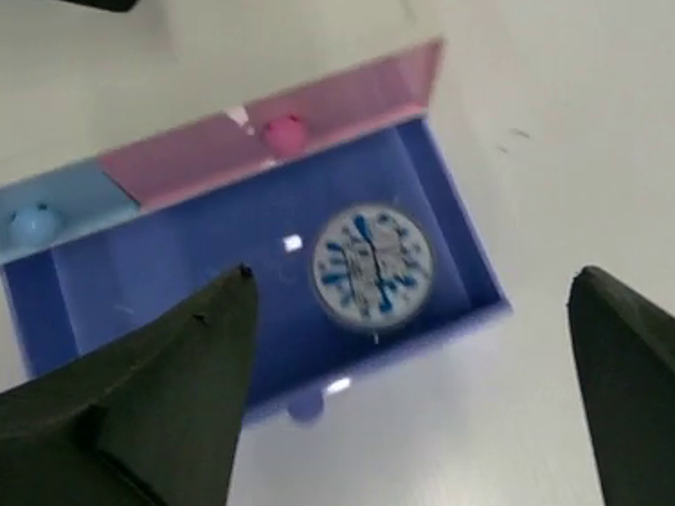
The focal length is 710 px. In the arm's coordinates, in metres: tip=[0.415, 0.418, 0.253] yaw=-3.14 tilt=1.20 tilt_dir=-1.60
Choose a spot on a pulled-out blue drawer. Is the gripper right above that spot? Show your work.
Pulled-out blue drawer: at (143, 262)
Spot straight below the gripper: (379, 367)
Error right in the picture: about -0.138 m
Error up in the picture: about 0.065 m
Picture right, in the arm's axes = (cos(yaw), sin(yaw)) = (cos(-3.14), sin(-3.14)) = (-1.000, -0.002)
Picture up, in the arm's axes = (-sin(yaw), cos(yaw)) = (0.002, -1.000)
Move = error right * picture right + error up * picture up = -0.138 * (-1.000, -0.002) + 0.065 * (0.002, -1.000) = (0.138, -0.065) m
Target = tip + move = (0.415, 0.418) + (0.138, -0.065) = (0.553, 0.353) m
Distance to move = sqrt(0.138^2 + (-0.065)^2) = 0.153 m
Lined up (within 0.02 m)? 0.153 >= 0.02, so no
